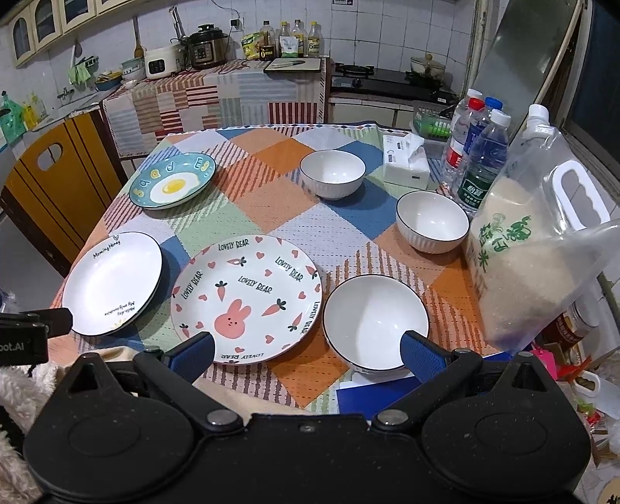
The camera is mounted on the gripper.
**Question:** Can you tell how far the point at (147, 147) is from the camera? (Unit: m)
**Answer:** 1.48 m.

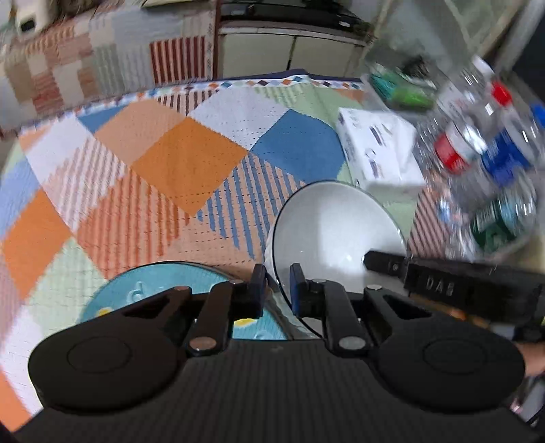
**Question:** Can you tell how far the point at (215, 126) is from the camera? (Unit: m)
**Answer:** 0.36 m.

